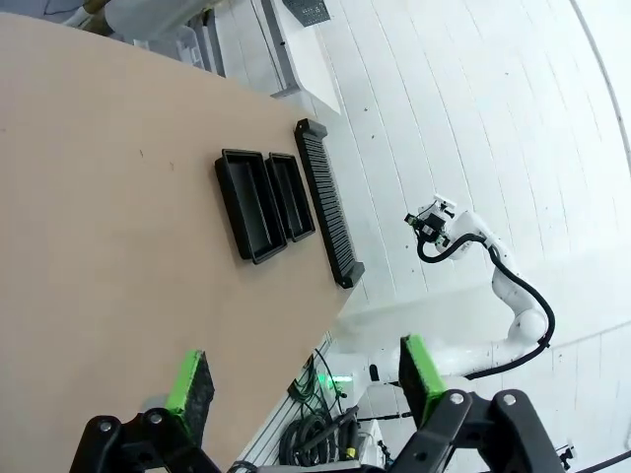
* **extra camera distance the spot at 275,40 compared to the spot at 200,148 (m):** 0.647
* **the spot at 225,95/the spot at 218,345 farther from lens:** spot at 225,95
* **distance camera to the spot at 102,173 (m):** 0.334
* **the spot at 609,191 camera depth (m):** 1.630
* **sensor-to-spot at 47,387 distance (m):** 0.221
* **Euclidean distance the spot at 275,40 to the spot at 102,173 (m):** 1.070
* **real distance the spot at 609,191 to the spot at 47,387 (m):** 2.499
